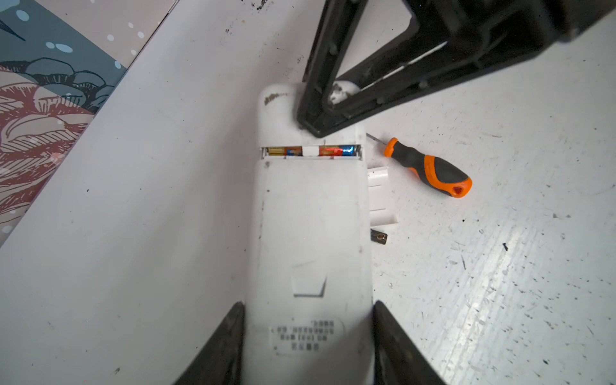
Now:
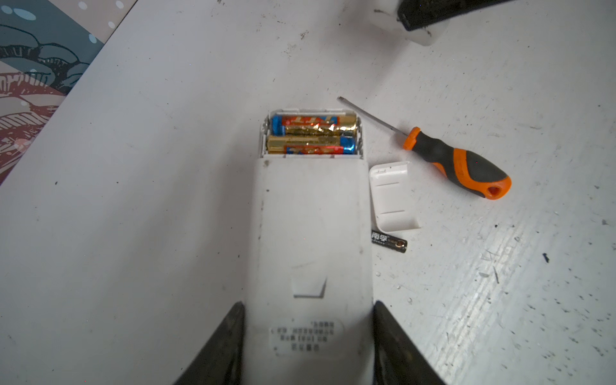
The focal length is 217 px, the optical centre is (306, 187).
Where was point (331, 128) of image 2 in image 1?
moved
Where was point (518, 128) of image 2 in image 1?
[482, 136]
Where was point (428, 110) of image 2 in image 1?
[406, 122]
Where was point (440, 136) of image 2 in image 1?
[414, 145]
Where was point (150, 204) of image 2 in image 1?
[168, 207]
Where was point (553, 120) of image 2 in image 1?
[512, 130]
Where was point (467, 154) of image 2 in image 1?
[435, 160]
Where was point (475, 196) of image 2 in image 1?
[445, 195]
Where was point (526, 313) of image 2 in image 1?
[488, 294]
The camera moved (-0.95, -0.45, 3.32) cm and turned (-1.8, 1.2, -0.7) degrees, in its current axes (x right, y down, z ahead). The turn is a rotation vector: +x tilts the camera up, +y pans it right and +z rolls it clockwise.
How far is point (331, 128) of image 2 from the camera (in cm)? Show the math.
In image 1: it moved, so can't triangulate
Depth ≈ 10.8 cm
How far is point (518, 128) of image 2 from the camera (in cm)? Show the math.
In image 1: (482, 136)
Lens distortion: small
Without the rotation = (482, 136) rotated by (1.8, -1.2, 0.7) degrees = (477, 132)
Parallax in x = 477 − 518 = -41 px
Pixels from centre = 477 − 306 = 171 px
Depth = (focal length × move right − pixels from centre × move ahead) ÷ parallax = (217 × (-0.95) − 171 × 3.32) ÷ (-41) = (-206.15 − 567.72) ÷ (-41) = -773.87 ÷ (-41) = 18.9 cm
